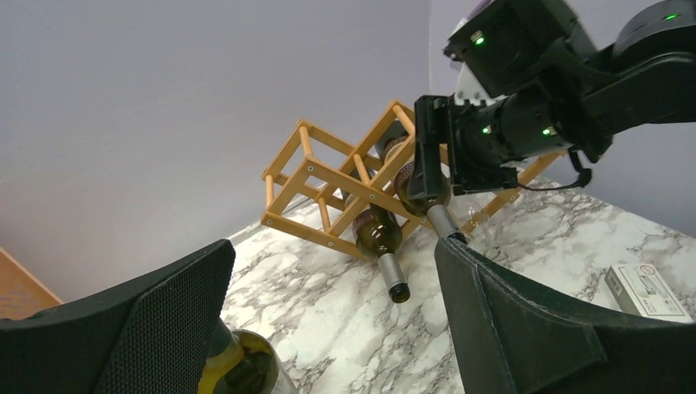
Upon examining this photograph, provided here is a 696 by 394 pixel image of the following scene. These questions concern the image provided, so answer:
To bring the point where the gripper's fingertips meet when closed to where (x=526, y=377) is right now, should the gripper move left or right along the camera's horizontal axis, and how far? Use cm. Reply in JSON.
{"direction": "right", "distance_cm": 4.5}

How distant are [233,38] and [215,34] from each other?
0.097 feet

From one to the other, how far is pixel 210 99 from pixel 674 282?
2.519 ft

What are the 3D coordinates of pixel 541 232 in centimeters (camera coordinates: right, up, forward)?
(33.3, -5.5, 62.0)

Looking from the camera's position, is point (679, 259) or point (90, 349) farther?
point (679, 259)

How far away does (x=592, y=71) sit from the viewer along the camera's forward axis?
221mm

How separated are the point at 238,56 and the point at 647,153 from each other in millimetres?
715

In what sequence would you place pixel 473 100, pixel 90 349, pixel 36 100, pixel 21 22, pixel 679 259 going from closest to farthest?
pixel 90 349, pixel 473 100, pixel 21 22, pixel 36 100, pixel 679 259

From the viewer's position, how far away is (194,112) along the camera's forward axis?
59.2cm

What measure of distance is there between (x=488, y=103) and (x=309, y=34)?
0.426 metres

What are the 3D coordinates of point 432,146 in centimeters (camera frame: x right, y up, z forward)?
(8.4, 5.6, 36.6)

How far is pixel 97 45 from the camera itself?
1.552ft

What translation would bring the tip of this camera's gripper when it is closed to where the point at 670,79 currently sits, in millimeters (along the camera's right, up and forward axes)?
(183, 86, 44)

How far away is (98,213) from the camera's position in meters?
0.568

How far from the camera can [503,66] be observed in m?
0.254

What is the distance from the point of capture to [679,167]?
574mm

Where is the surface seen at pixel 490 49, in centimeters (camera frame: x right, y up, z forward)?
(9.9, 10.8, 25.1)

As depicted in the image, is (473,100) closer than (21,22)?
Yes

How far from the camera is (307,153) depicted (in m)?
0.482

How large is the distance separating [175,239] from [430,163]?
1.724 ft

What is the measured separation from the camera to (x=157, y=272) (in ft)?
0.344

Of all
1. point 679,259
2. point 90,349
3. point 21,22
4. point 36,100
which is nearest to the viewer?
point 90,349

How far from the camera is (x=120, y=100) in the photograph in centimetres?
51.8

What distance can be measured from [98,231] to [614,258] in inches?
32.84

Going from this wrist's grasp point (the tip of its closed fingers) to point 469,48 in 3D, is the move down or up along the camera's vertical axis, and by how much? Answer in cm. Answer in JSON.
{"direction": "up", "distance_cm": 13.0}

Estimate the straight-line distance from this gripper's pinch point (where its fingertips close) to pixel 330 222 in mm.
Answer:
445
